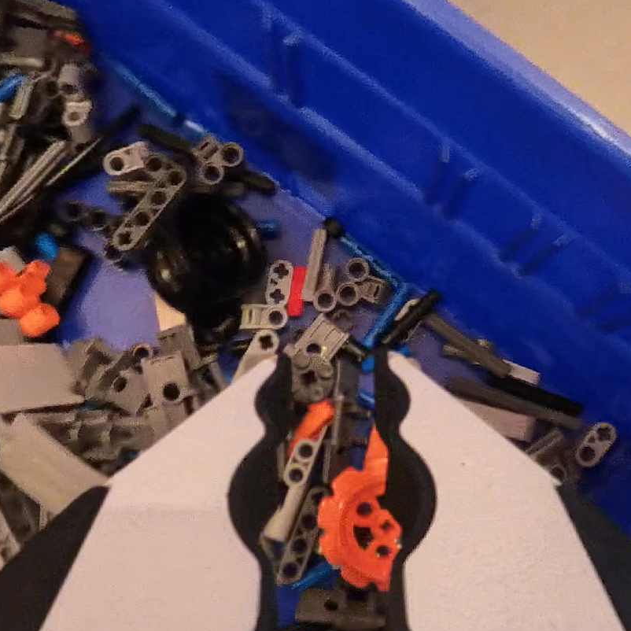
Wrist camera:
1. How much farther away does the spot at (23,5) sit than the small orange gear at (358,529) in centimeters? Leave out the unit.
3.0
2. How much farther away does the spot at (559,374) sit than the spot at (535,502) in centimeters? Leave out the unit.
10.2
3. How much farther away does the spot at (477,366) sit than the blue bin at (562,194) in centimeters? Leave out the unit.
7.0
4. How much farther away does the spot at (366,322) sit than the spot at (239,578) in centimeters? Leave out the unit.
13.4
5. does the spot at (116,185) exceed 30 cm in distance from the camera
no
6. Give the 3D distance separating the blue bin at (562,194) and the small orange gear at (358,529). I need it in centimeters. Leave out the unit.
11.1
